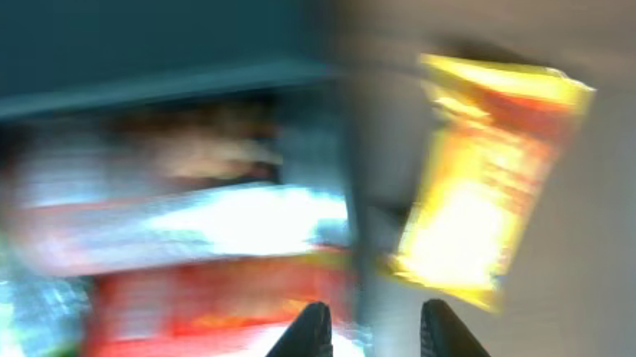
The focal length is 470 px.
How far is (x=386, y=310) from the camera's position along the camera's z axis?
0.883ft

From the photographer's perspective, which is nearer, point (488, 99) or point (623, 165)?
point (488, 99)

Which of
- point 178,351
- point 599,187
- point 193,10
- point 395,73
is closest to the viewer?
point 193,10

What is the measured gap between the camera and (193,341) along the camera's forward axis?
7.37 inches

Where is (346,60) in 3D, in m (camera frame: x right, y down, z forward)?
(0.013, -0.053, 0.207)

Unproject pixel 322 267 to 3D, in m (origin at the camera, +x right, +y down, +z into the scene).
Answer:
(0.002, 0.036, 0.192)

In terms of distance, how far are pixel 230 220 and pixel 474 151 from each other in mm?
104

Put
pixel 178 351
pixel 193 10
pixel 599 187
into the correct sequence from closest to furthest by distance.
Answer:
pixel 193 10 < pixel 178 351 < pixel 599 187

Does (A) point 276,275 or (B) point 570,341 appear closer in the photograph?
(A) point 276,275

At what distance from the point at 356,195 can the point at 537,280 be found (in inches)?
4.81

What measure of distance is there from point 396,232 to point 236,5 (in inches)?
6.08

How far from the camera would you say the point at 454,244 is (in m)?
0.213

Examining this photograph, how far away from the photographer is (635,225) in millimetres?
244

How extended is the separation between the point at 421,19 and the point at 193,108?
4.13 inches

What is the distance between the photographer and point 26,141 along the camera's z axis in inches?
6.39

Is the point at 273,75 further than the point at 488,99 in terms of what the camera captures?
No

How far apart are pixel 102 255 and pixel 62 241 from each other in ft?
0.044

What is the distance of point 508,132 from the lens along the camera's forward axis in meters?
0.192

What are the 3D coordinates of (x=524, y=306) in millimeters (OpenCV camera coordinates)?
(124, 77, 269)

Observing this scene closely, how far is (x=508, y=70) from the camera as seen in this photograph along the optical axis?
197 millimetres

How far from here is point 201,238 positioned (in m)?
0.168

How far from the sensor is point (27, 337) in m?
0.220

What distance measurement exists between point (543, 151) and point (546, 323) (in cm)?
11.8
